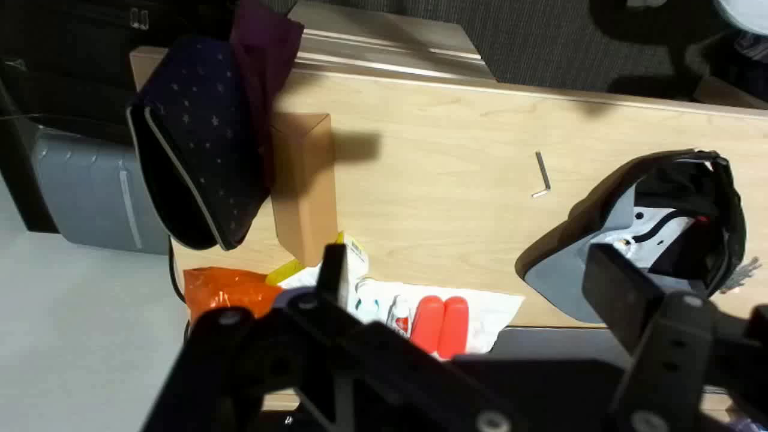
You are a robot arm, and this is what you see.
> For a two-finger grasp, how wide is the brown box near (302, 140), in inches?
Something like 2.8 in.
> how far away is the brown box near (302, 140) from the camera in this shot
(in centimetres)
That's 41.5 cm.
